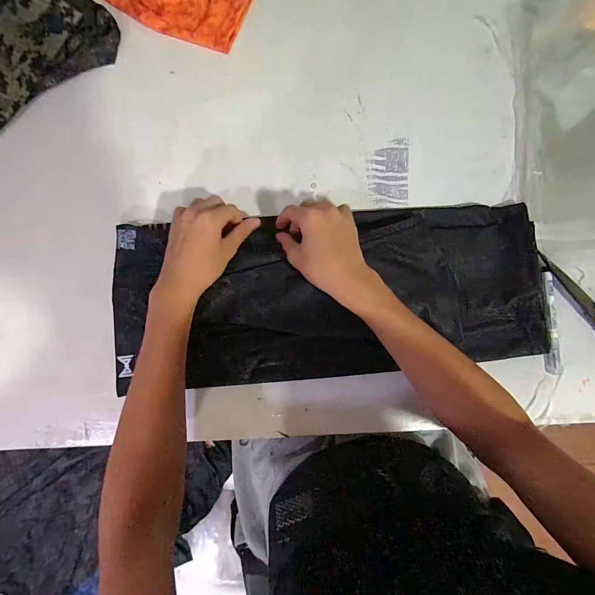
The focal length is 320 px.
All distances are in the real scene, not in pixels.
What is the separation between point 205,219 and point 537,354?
1.456 ft

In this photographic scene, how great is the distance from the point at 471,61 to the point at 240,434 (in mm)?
604

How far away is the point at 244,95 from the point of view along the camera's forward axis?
0.437m

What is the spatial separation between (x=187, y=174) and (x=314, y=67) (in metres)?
0.234

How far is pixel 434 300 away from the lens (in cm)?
39.1

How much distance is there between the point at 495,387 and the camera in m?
0.325

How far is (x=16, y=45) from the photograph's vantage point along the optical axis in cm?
40.3

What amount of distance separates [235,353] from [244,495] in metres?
0.265

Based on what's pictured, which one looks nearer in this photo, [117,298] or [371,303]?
[371,303]

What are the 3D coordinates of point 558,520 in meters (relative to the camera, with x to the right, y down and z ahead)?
(0.223, 0.191, 0.270)

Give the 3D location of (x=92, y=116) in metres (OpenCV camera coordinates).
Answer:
(-0.278, -0.247, 0.429)

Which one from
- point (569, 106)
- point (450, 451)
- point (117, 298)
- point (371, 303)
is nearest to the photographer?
point (371, 303)

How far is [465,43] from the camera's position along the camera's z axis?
17.76 inches

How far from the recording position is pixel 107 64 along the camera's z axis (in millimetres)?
436

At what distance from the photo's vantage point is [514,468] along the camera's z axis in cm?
30.3

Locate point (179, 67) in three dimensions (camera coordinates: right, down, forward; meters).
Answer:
(-0.163, -0.319, 0.436)

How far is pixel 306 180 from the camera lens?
0.432 meters

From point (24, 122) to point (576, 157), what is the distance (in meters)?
1.045

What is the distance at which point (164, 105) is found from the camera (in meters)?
0.433

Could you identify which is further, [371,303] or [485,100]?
[485,100]

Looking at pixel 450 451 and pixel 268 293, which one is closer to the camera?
pixel 268 293

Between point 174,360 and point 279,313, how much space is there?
13.5cm

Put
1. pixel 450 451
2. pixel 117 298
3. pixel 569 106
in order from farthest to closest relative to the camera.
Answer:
pixel 569 106 > pixel 450 451 > pixel 117 298
